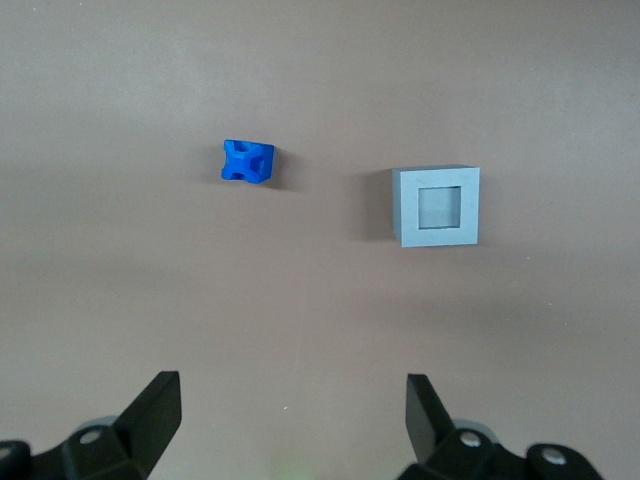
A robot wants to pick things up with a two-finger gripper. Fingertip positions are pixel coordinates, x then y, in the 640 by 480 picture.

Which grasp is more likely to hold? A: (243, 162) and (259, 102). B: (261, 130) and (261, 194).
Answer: B

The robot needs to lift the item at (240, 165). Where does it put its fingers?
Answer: [[242, 188], [251, 133]]

